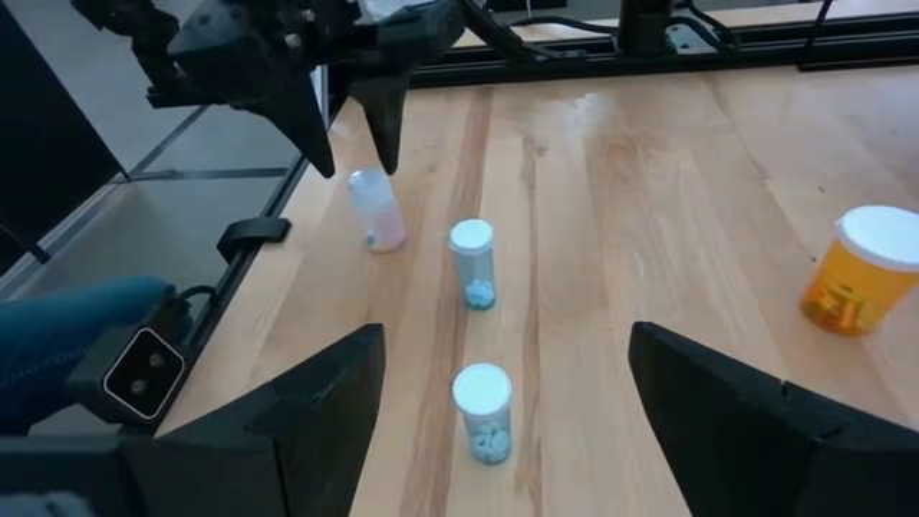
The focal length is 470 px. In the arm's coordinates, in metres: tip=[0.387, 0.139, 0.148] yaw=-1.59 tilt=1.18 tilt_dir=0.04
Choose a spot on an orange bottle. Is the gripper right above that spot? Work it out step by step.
Orange bottle: pixel (866, 277)
Where the gripper would land: below the image
Gap right in the image ≈ 0.190 m
Gap up in the image ≈ 0.105 m
Image right, in the arm's axes = (cos(yaw), sin(yaw)) = (cos(-1.59), sin(-1.59)) = (-0.019, -1.000)
Image up, in the arm's axes = (-sin(yaw), cos(yaw)) = (1.000, -0.019)
Move = gap right * image right + gap up * image up = 0.190 * (-0.019, -1.000) + 0.105 * (1.000, -0.019) = (0.101, -0.192) m
Target = tip + move = (0.387, 0.139) + (0.101, -0.192) = (0.488, -0.053) m
Distance to move = sqrt(0.101^2 + (-0.192)^2) = 0.217 m
Lined up (within 0.02 m)? 0.217 >= 0.02, so no
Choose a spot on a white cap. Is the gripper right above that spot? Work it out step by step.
White cap: pixel (876, 229)
Where the gripper would land: below the image
Gap right in the image ≈ 0.197 m
Gap up in the image ≈ 0.122 m
Image right, in the arm's axes = (cos(yaw), sin(yaw)) = (cos(-1.59), sin(-1.59)) = (-0.019, -1.000)
Image up, in the arm's axes = (-sin(yaw), cos(yaw)) = (1.000, -0.019)
Move = gap right * image right + gap up * image up = 0.197 * (-0.019, -1.000) + 0.122 * (1.000, -0.019) = (0.118, -0.199) m
Target = tip + move = (0.387, 0.139) + (0.118, -0.199) = (0.505, -0.060) m
Distance to move = sqrt(0.118^2 + (-0.199)^2) = 0.231 m
Lined up (within 0.02 m)? 0.231 >= 0.02, so no
